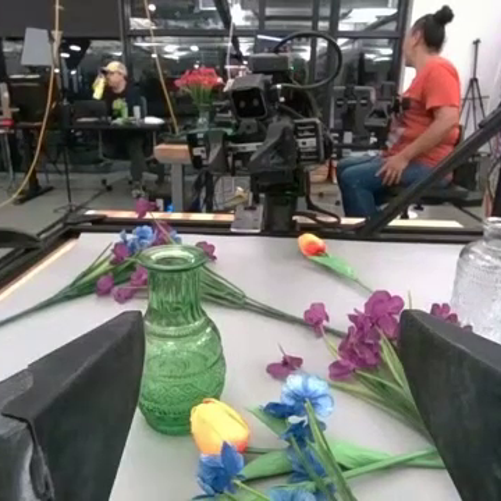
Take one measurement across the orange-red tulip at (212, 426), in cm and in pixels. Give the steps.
Physical size ≈ 3.8 cm
Opposite edges: (191, 426), (247, 426)
Size in pixels = 247 - 191 = 56 px
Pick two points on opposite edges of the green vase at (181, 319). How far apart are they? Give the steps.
Physical size ≈ 13.6 cm
Opposite edges: (181, 245), (182, 433)
Size in pixels = √((182 - 181)² + (433 - 245)²) = 188 px
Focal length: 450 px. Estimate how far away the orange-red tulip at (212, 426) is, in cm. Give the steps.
Depth = focal length · physical size / size in pixels = 450 · 3.8 / 56 = 30.5 cm
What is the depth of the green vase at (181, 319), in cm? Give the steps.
Depth = focal length · physical size / size in pixels = 450 · 13.6 / 188 = 32.6 cm
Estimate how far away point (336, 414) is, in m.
0.361
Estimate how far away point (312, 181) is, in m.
0.738
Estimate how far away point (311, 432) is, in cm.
29.2
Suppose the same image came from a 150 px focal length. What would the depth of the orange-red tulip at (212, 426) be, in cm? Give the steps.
Depth = focal length · physical size / size in pixels = 150 · 3.8 / 56 = 10.2 cm
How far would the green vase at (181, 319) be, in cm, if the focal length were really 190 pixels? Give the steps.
Depth = focal length · physical size / size in pixels = 190 · 13.6 / 188 = 13.7 cm
